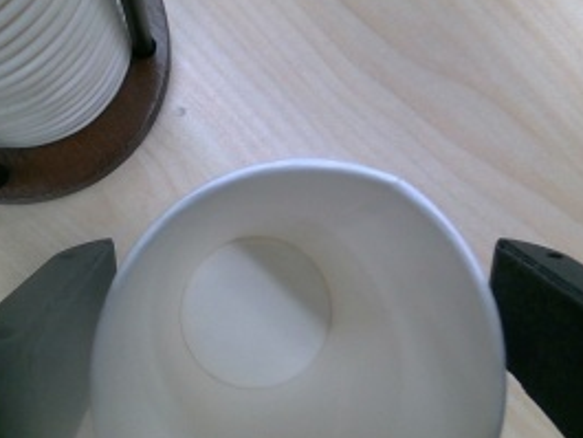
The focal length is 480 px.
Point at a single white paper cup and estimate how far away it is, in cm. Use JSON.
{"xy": [291, 357], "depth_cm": 16.9}
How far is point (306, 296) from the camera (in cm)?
17.0
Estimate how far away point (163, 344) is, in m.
0.126
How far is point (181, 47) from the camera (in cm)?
17.3
